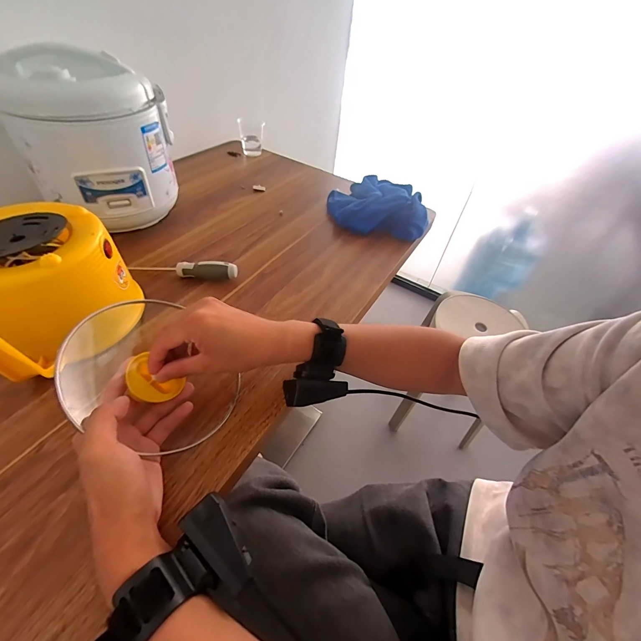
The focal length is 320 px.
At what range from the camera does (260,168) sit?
31.47 inches

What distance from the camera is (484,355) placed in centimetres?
32.1

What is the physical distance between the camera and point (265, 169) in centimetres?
79.4

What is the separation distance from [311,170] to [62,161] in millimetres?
522

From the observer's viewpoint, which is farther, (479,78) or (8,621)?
(479,78)

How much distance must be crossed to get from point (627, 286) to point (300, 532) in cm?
153.9

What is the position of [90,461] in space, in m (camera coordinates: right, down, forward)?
(-0.167, 0.102, 0.230)

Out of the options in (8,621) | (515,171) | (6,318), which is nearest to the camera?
(8,621)

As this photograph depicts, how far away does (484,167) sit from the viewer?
1.056 metres

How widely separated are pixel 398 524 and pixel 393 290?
51.87 inches

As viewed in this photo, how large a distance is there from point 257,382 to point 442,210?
3.952 feet

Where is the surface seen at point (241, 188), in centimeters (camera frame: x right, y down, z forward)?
(-17.9, -30.1, 72.2)

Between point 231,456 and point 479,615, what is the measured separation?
0.904 feet

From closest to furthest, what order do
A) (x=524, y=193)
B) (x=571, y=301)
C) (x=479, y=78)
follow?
(x=479, y=78) < (x=524, y=193) < (x=571, y=301)

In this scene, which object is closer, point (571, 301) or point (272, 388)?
point (272, 388)

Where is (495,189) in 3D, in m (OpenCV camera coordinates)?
(0.656, -0.490, 1.190)

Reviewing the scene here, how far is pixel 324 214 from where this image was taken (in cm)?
68.6

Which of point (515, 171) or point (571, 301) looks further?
point (571, 301)

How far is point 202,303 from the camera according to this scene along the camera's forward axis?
29.8cm

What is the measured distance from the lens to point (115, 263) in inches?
15.21

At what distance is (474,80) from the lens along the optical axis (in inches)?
26.07

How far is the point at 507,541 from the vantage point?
347 millimetres

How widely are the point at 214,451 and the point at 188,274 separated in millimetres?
277
